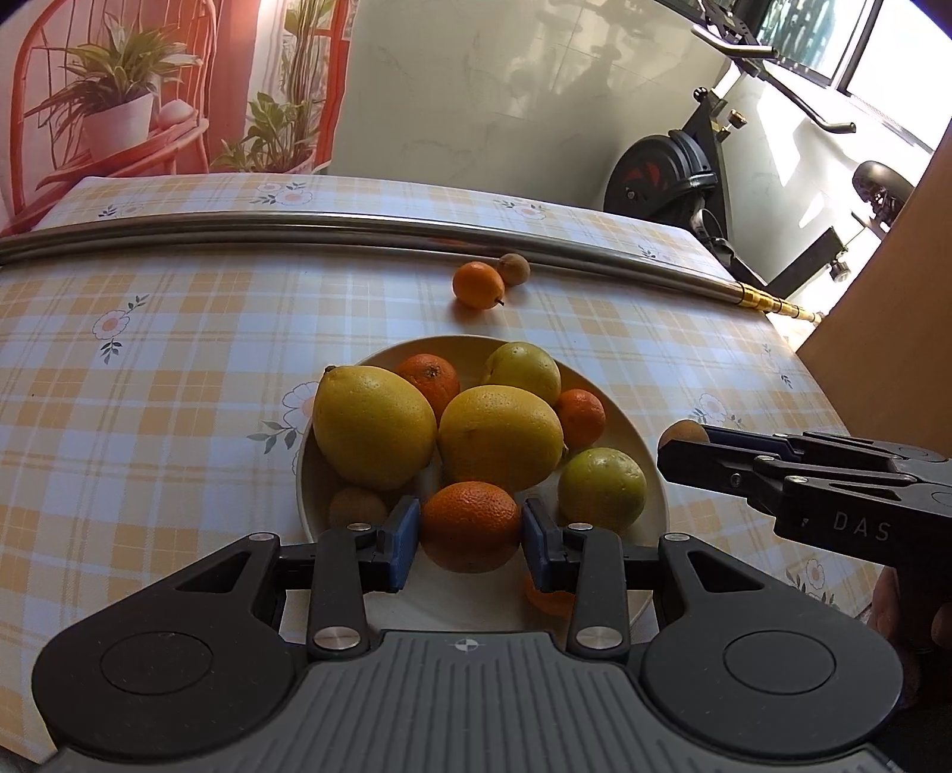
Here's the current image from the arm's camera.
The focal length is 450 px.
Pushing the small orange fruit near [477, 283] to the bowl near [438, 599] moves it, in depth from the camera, closer
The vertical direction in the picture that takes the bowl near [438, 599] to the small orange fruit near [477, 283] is up.
